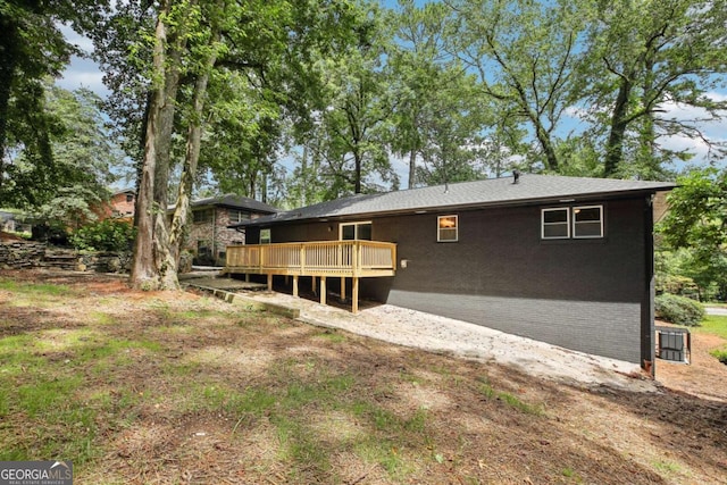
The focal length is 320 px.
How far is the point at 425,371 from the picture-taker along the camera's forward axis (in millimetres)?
4680

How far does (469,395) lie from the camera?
12.8 ft

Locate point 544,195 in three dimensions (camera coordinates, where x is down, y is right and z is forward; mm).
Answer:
(-1311, 5102, 8875)

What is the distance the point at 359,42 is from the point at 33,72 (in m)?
12.1

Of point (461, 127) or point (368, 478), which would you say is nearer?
point (368, 478)

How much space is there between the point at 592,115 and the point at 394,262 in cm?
1558

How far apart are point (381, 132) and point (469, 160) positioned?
904 cm

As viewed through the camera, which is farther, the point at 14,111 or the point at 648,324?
the point at 14,111

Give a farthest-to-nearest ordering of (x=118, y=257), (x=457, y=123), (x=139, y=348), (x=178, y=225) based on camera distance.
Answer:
(x=457, y=123) → (x=118, y=257) → (x=178, y=225) → (x=139, y=348)

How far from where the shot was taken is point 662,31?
14.5m

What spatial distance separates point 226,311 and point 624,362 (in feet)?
32.1

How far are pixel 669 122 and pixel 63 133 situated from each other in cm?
2796

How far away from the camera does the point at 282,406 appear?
307cm

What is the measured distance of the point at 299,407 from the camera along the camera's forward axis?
309 centimetres

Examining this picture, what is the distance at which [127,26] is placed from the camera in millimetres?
8164

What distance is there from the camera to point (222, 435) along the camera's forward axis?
2484mm

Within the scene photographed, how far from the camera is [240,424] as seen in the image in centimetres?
267

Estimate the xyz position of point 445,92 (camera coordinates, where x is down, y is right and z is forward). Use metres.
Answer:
(-9.37, 5.15, 19.70)

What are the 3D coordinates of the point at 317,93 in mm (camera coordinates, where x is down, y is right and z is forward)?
(-6920, -2139, 14656)

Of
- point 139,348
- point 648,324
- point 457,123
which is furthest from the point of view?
point 457,123

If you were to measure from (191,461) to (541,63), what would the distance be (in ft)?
71.8

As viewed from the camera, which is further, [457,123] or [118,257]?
[457,123]

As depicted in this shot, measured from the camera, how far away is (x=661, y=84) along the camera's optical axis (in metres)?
15.5
